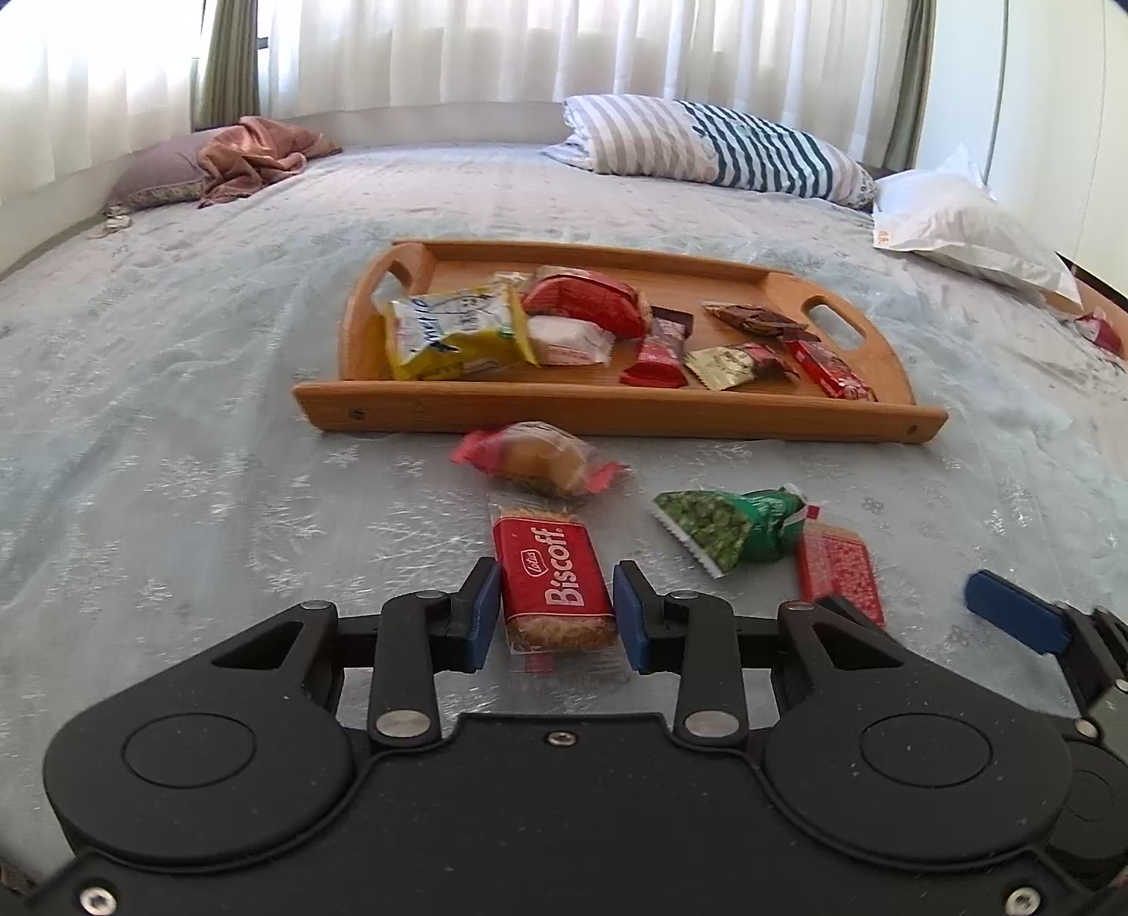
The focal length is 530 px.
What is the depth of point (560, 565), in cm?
15.2
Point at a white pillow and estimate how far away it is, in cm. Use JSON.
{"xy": [966, 233], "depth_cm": 76.0}
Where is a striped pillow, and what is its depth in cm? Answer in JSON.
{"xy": [706, 145], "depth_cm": 110.2}
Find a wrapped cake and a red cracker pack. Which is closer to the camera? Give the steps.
Wrapped cake: pixel (543, 459), depth: about 20.7 cm
Red cracker pack: pixel (840, 568), depth: about 18.3 cm
Depths: 18.3 < 20.7
Closer to the camera: red cracker pack
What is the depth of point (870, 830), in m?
0.036
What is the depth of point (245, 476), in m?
0.205
